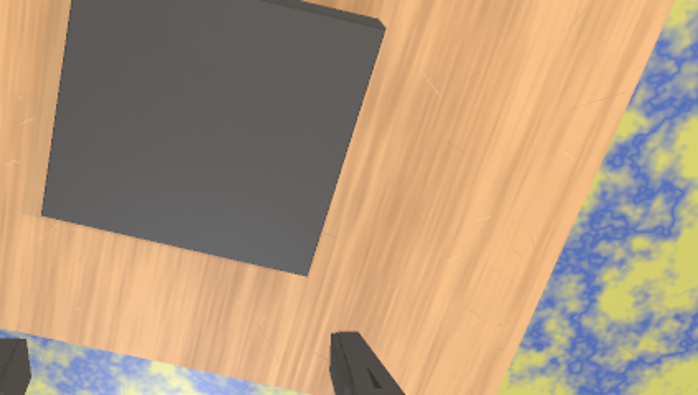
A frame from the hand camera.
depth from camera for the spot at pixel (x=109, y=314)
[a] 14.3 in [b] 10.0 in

[a]

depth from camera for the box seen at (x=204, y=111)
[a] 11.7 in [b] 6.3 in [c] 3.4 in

[a]

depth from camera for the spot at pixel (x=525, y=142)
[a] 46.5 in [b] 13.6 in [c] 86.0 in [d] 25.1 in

[b]

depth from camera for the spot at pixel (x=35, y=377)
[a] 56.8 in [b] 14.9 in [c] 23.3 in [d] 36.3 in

[b]

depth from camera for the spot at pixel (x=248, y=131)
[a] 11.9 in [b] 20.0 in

[a]

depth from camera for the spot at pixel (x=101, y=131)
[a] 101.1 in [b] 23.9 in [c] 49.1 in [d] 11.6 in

[d]

